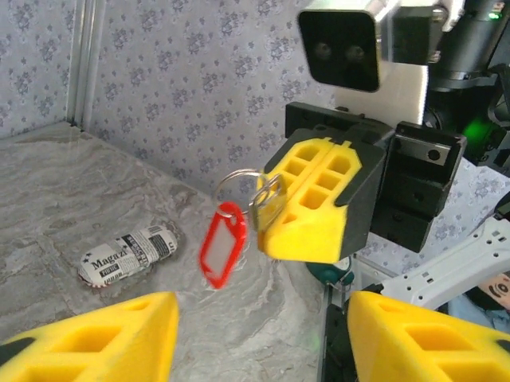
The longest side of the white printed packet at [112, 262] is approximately 16.1 centimetres.
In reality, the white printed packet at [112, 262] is 6.0 centimetres wide.
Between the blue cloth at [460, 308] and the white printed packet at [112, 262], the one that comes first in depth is the white printed packet.
